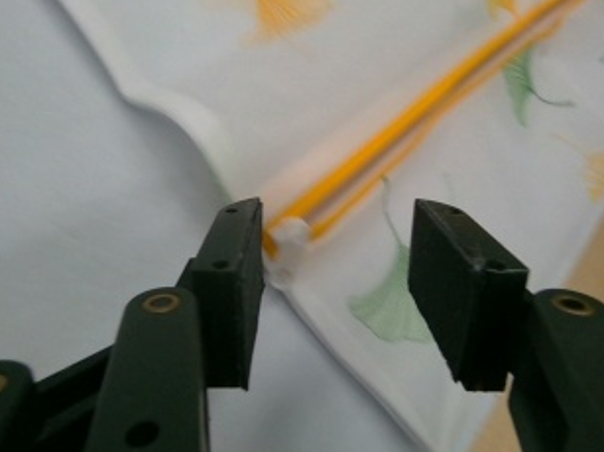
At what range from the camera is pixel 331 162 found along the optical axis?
0.540 ft

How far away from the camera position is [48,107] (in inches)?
5.06

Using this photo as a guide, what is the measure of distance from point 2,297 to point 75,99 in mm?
63

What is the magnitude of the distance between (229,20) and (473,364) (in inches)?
5.70

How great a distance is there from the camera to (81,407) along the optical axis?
0.210 feet

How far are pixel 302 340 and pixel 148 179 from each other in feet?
0.24

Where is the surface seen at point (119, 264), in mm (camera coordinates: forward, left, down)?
(127, 55, 12)

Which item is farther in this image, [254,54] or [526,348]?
[254,54]

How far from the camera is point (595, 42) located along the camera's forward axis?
26.4cm

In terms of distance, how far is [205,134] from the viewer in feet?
0.45

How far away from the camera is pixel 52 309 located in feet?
0.39

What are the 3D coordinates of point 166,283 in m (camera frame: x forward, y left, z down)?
(0.131, 0.042, 0.018)

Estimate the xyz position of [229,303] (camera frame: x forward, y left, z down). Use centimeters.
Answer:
(7.5, 1.3, 1.4)

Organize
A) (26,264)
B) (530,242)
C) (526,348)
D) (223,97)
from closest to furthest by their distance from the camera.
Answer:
(526,348)
(26,264)
(223,97)
(530,242)

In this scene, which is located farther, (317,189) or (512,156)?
(512,156)

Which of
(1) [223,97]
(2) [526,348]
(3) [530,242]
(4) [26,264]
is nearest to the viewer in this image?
(2) [526,348]

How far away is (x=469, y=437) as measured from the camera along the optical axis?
0.16 m

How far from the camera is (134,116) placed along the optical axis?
0.14 meters

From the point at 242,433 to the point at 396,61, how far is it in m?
0.16

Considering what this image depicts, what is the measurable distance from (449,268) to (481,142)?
137 millimetres

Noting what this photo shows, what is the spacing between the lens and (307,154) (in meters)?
0.16

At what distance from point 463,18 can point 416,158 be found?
9.0 cm

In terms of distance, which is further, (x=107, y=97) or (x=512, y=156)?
(x=512, y=156)
